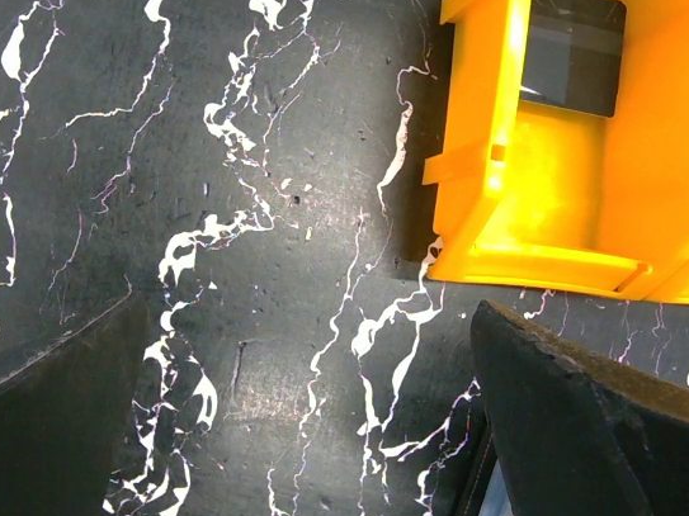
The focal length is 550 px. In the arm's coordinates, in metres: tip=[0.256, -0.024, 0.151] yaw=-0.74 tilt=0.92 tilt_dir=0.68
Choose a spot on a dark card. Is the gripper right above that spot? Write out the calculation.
Dark card: pixel (572, 48)
Spot straight below the gripper: (256, 285)
Gap right in the picture: about 0.174 m
Gap up in the picture: about 0.133 m
Picture right, in the arm's axes = (cos(yaw), sin(yaw)) = (cos(-0.74), sin(-0.74)) = (0.738, -0.674)
Picture up, in the arm's axes = (-sin(yaw), cos(yaw)) = (0.674, 0.738)
Move = gap right * picture right + gap up * picture up = 0.174 * (0.738, -0.674) + 0.133 * (0.674, 0.738) = (0.218, -0.019) m
Target = tip + move = (0.256, -0.024) + (0.218, -0.019) = (0.474, -0.043) m
Length of the move = sqrt(0.218^2 + (-0.019)^2) = 0.219 m
Lined up (within 0.02 m)? 0.219 >= 0.02, so no
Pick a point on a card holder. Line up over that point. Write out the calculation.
Card holder: pixel (486, 511)
Spot straight below the gripper: (256, 285)
Gap right in the picture: about 0.125 m
Gap up in the picture: about -0.124 m
Picture right, in the arm's axes = (cos(yaw), sin(yaw)) = (cos(-0.74), sin(-0.74)) = (0.738, -0.674)
Picture up, in the arm's axes = (-sin(yaw), cos(yaw)) = (0.674, 0.738)
Move = gap right * picture right + gap up * picture up = 0.125 * (0.738, -0.674) + (-0.124) * (0.674, 0.738) = (0.009, -0.176) m
Target = tip + move = (0.256, -0.024) + (0.009, -0.176) = (0.265, -0.200) m
Length of the move = sqrt(0.009^2 + (-0.176)^2) = 0.176 m
Already lined up (within 0.02 m)? 0.176 >= 0.02, so no
